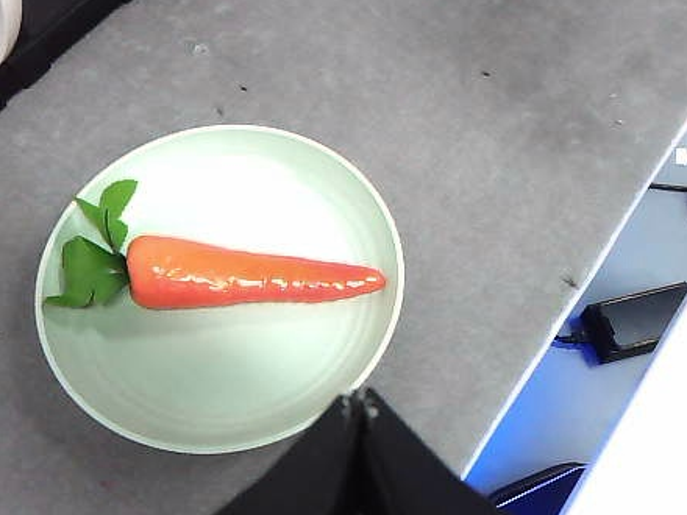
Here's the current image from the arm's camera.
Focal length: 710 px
(1) Is the spot at (114,408) farther from the camera than the spot at (266,60), or is it the other way around?
Solution: the spot at (266,60)
(2) Is the spot at (523,244) farther from the camera than the spot at (160,478), or is it the other way around?
Solution: the spot at (523,244)
(3) Is the spot at (11,170) farther from the camera than the spot at (161,262), or is it the other way around?
Solution: the spot at (11,170)
(4) Tell me the distance from the camera to the plate at (224,345). (in centimetres)
Solution: 39.9 centimetres
